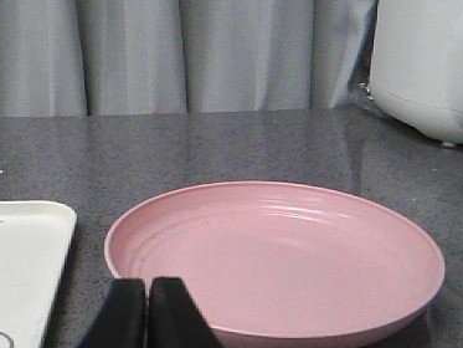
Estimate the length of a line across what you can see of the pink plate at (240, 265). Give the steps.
Actual size ≈ 18.7 cm
Endpoints: (106, 256), (442, 280)
Size in pixels = √((442 − 106)² + (280 − 256)²) = 337 px
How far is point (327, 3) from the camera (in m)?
0.76
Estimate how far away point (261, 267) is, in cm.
39.3
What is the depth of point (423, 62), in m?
0.60
